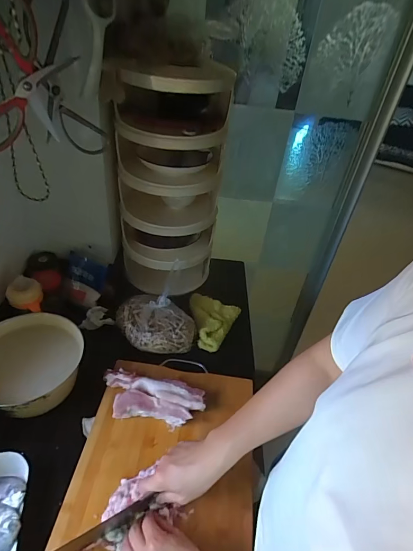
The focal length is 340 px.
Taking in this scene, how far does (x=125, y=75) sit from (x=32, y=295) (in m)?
0.470

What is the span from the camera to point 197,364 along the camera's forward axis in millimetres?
744

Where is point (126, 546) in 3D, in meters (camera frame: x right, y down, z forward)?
(-0.106, 0.357, 0.447)

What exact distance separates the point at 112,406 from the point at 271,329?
2.841 ft

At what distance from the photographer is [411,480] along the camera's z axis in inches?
9.40

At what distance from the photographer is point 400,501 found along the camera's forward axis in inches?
9.36

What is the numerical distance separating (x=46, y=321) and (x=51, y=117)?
399 mm

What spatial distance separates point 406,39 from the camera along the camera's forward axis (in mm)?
709

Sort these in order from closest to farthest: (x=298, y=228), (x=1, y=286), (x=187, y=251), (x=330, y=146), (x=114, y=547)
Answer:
(x=114, y=547) → (x=1, y=286) → (x=187, y=251) → (x=330, y=146) → (x=298, y=228)

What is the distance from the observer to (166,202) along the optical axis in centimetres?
84.4

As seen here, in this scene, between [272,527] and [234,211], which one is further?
[234,211]

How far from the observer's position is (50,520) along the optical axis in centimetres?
58.0

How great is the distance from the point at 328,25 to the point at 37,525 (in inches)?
45.63

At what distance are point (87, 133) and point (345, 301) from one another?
1.174 metres

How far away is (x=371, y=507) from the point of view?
253 millimetres

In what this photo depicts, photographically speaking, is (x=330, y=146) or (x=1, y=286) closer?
(x=1, y=286)

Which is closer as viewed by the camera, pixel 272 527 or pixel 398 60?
pixel 272 527

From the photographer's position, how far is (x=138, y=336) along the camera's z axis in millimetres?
753

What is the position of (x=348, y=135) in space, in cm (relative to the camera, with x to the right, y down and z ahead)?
(41.9, -41.3, 100.3)

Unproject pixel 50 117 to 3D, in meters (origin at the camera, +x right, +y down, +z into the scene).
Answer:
(-0.231, -0.234, 0.503)

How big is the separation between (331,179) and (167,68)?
2.215 ft

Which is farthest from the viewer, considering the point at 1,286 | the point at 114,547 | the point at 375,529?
the point at 1,286

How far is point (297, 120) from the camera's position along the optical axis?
35.33 inches
